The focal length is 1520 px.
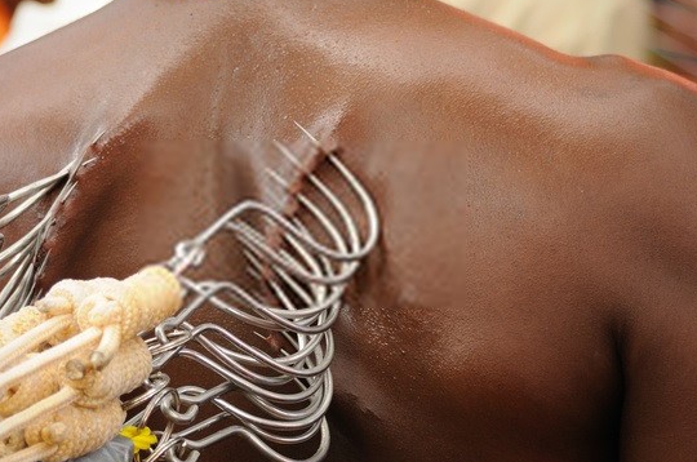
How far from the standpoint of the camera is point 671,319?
1232 mm

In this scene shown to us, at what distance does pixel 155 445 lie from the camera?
4.24 feet

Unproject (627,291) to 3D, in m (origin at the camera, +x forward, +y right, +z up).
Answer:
(1.23, 0.22, -0.05)

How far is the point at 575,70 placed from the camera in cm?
128

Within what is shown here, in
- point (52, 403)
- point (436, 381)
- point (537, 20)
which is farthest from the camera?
point (537, 20)

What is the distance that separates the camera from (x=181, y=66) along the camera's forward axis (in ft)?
4.41

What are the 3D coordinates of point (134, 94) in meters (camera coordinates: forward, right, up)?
(1.35, -0.19, 0.12)

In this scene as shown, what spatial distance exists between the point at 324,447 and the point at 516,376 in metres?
0.17

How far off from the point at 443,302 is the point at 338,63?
0.74ft

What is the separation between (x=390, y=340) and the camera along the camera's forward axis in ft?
4.19

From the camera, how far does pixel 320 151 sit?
129 cm

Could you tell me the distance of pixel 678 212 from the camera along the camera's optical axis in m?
1.23

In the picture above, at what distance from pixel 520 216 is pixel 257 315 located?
0.78 feet

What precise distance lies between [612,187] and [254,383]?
34 centimetres

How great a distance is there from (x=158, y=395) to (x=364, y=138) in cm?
28

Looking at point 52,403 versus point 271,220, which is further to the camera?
point 271,220

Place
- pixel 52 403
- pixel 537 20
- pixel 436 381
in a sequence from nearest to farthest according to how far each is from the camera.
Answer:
pixel 52 403 → pixel 436 381 → pixel 537 20

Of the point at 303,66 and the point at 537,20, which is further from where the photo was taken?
the point at 537,20

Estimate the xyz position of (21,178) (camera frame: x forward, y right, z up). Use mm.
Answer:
(1379, -298, 48)

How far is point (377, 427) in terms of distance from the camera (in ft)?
4.27

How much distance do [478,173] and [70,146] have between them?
0.37 metres

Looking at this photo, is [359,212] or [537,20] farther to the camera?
[537,20]

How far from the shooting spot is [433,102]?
128 cm
